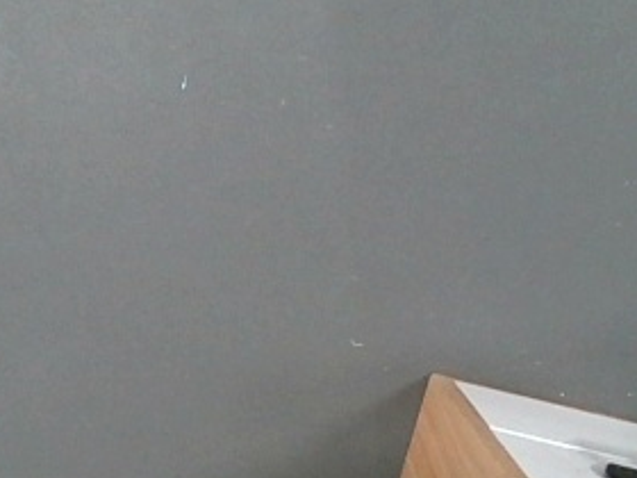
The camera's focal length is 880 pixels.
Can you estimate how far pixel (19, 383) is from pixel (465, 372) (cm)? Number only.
30.4
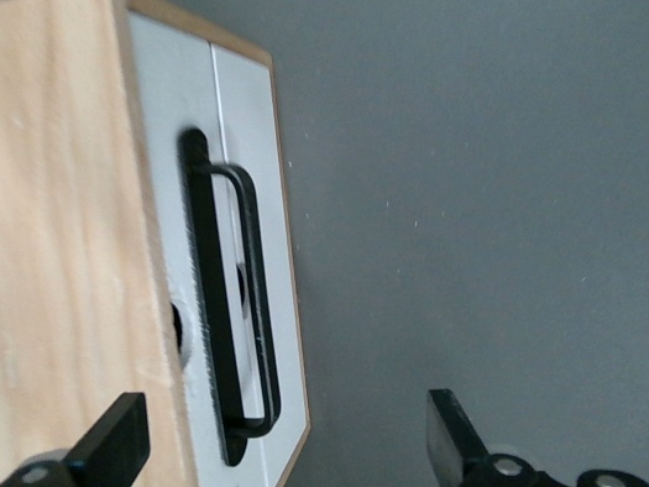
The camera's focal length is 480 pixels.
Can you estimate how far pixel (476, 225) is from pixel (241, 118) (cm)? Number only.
20.4
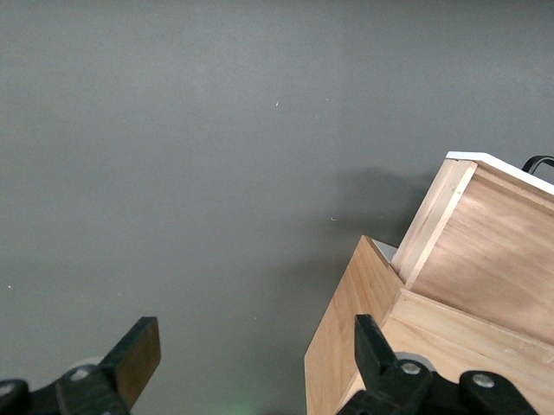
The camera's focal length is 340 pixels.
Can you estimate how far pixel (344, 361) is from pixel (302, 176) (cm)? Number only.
27.6
